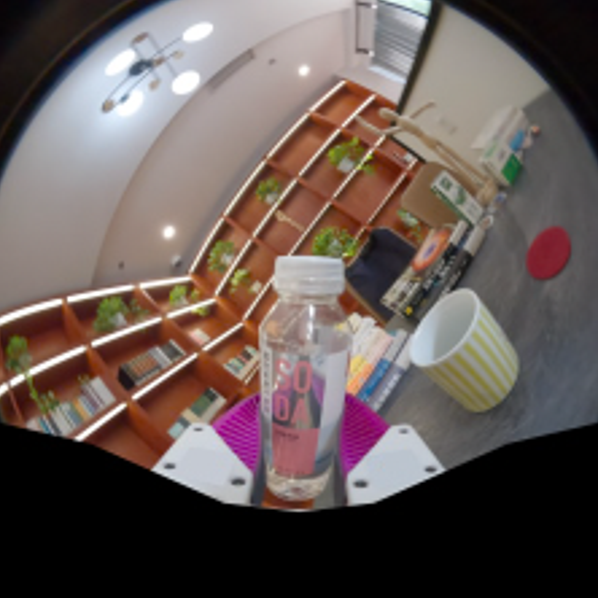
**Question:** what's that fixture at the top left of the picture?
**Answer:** a ceiling light with several lamps

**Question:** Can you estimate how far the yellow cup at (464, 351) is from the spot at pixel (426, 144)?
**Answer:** 50 centimetres

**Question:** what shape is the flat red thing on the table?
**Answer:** round, like a disc

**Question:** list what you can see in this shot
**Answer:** A clear plastic bottle, a striped cup, a red disc, books, shelves with plants, and a ceiling light.

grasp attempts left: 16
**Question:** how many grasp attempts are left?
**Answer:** 16 attempts

